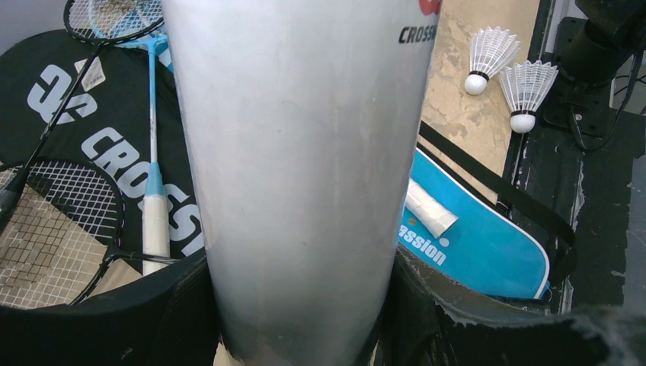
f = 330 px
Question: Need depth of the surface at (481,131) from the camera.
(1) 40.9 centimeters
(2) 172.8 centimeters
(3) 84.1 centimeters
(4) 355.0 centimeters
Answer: 1

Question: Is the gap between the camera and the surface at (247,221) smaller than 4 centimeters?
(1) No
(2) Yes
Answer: 1

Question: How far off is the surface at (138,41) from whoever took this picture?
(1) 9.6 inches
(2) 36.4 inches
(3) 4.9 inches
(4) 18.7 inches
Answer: 4

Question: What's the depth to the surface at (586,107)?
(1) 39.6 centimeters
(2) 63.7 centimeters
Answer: 1

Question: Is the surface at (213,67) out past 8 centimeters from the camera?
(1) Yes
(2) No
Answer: 2

